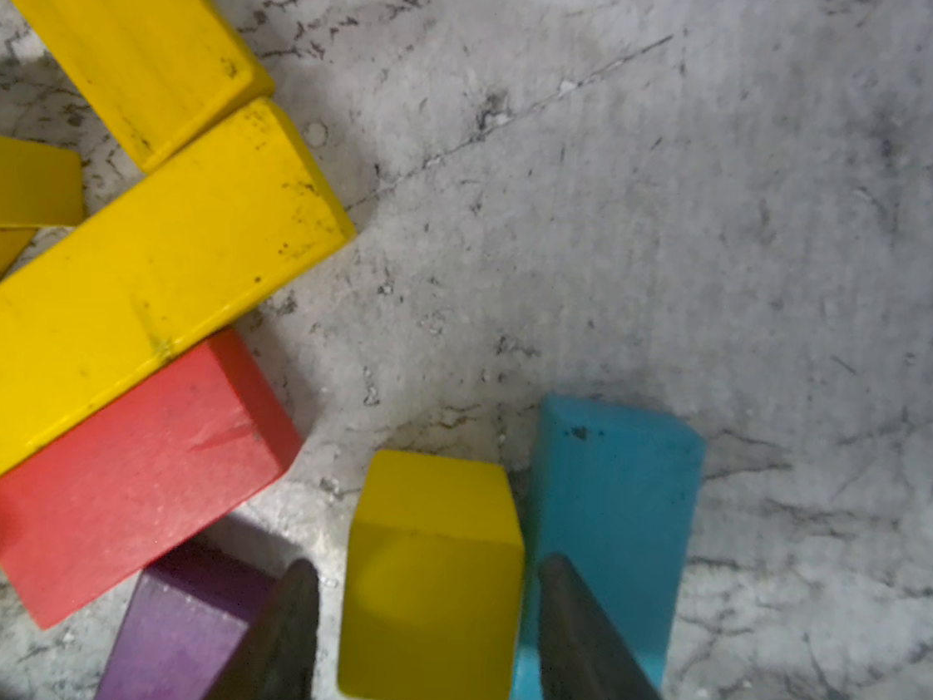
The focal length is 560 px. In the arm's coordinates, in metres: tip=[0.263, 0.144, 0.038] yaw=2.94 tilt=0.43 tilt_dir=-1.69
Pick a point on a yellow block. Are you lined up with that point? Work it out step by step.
Yellow block: at (430, 510)
Where the gripper would land: (433, 596)
Gap right in the image: about -0.001 m
Gap up in the image: about 0.013 m
Image right, in the arm's axes = (cos(yaw), sin(yaw)) = (cos(2.94), sin(2.94)) = (-0.980, 0.200)
Image up, in the arm's axes = (-sin(yaw), cos(yaw)) = (-0.200, -0.980)
Move = gap right * image right + gap up * image up = -0.001 * (-0.980, 0.200) + 0.013 * (-0.200, -0.980) = (-0.002, -0.013) m
Target = tip + move = (0.263, 0.144) + (-0.002, -0.013) = (0.261, 0.131) m
Distance to move = sqrt((-0.002)^2 + (-0.013)^2) = 0.013 m
Lined up (within 0.02 m)? 0.013 < 0.02, so yes
